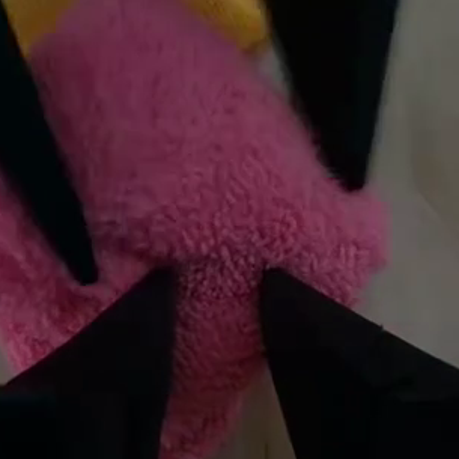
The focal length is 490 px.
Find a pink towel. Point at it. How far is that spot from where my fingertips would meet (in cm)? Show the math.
Where the fingertips would meet: pixel (225, 296), depth ≈ 11.0 cm
Pink towel: pixel (214, 199), depth ≈ 10.2 cm
Ahead = object depth - fingertip depth = 10.2 - 11.0 = -0.8 cm
Right of the fingertips ≈ -0.3 cm
Down from the fingertips ≈ -2.2 cm
Total distance = √(ahead² + right² + down²) = √((-0.8)² + (-0.3)² + (-2.2)²) = 2.4 cm
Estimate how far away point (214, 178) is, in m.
0.103
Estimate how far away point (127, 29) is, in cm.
10.3
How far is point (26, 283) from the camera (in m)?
0.097
